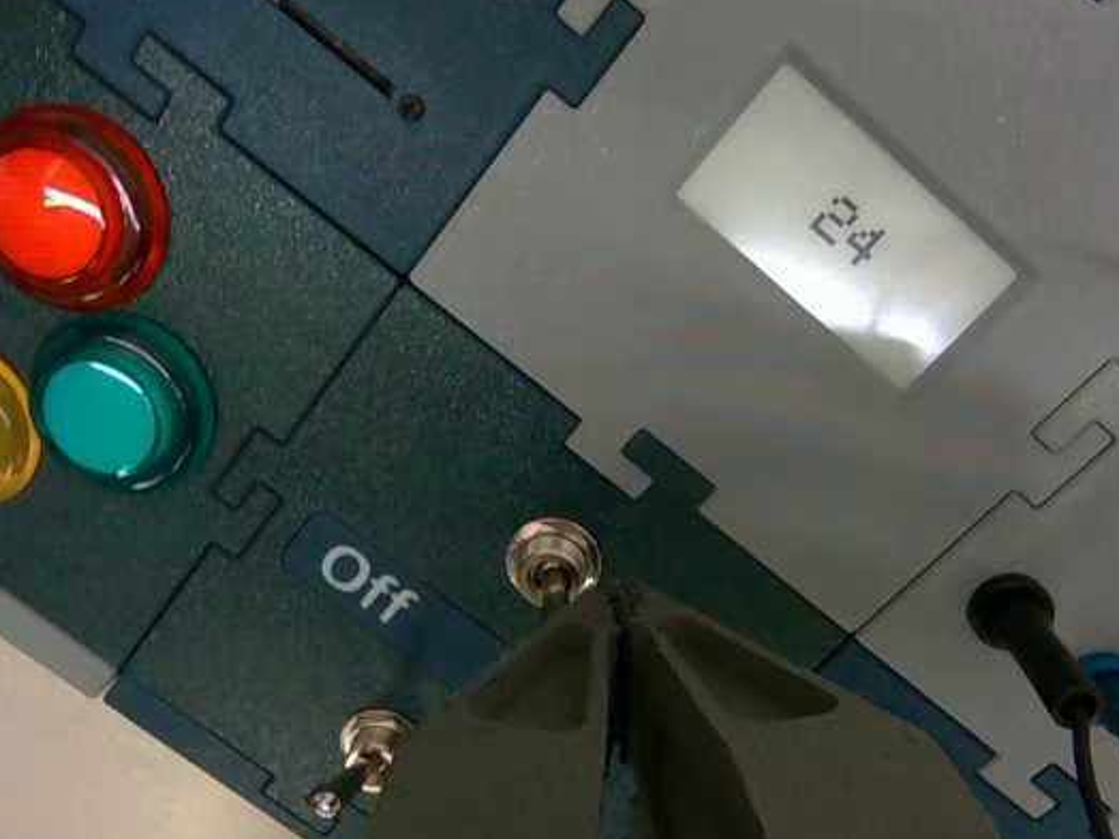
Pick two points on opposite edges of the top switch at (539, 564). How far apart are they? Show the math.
Real span ~ 1.7 cm
Endpoints: (508, 575), (597, 546)
Span in pixels = sqrt((597 - 508)**2 + (575 - 546)**2) = 94 px
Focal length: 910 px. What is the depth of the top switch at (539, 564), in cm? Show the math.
Distance = focal length * real span / span in pixels = 910 * 1.7 / 94 = 16.5 cm
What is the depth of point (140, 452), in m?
0.155
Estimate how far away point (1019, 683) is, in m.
0.163
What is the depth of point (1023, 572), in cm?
15.6
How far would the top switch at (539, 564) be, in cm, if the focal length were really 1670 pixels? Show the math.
Distance = focal length * real span / span in pixels = 1670 * 1.7 / 94 = 30.2 cm
